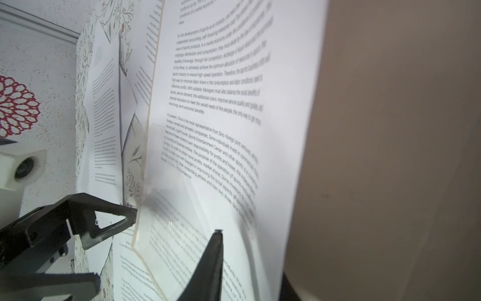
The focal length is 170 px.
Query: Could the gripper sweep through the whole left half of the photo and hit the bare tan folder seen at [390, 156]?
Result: no
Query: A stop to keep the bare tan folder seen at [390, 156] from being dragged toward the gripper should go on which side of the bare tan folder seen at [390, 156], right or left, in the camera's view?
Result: left
